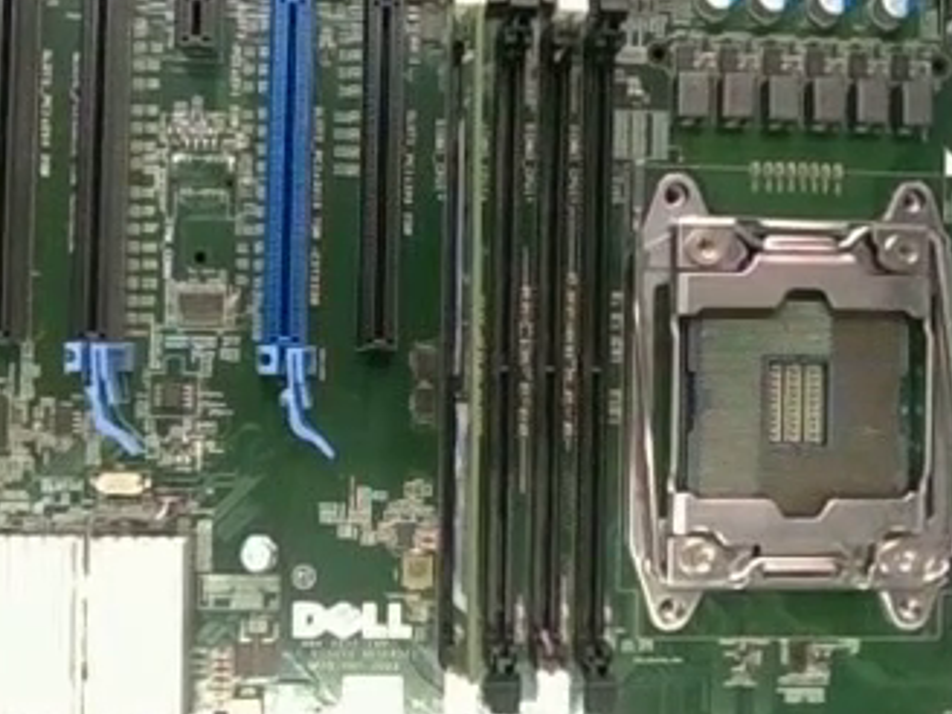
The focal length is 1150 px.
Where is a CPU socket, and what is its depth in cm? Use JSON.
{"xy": [802, 442], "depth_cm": 26.3}
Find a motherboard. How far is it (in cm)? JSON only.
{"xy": [433, 245], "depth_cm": 26.2}
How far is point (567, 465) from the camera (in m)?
0.260
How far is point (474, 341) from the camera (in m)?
0.259
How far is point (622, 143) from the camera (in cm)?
26.4
